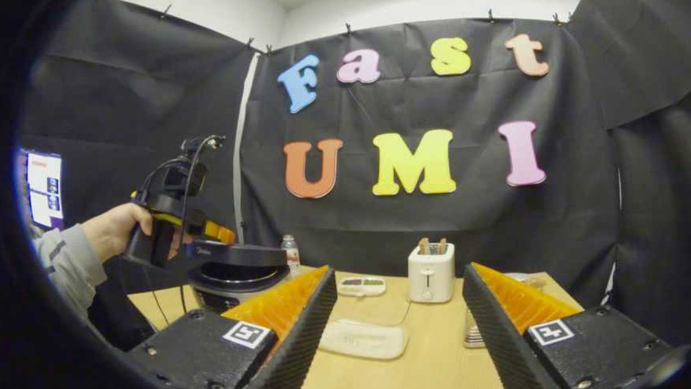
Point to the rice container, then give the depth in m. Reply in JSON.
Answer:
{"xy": [363, 340], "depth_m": 0.475}

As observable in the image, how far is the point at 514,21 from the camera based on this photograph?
847 millimetres

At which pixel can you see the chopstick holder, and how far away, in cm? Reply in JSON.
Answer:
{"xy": [472, 333], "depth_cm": 39.0}

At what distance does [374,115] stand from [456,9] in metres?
1.06

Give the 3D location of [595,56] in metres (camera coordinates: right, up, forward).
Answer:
(1.127, 0.716, 0.558)

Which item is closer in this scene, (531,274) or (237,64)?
(531,274)

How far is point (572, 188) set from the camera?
708 millimetres

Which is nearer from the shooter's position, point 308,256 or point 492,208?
point 492,208

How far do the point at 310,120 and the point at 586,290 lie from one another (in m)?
1.56

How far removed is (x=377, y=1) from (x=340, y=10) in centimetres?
31.0

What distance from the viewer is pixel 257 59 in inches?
52.05

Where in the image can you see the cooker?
(236, 276)

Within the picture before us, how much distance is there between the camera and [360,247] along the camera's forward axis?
42.59 inches

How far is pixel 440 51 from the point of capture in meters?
1.02

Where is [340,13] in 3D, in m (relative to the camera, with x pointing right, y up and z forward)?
(-0.123, 1.573, 1.509)

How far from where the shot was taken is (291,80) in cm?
123.3

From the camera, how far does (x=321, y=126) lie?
1.17 m

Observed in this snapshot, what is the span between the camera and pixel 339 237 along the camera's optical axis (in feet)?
3.67

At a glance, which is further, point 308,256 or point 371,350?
point 308,256

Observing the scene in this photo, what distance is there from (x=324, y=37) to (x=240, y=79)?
0.54 m
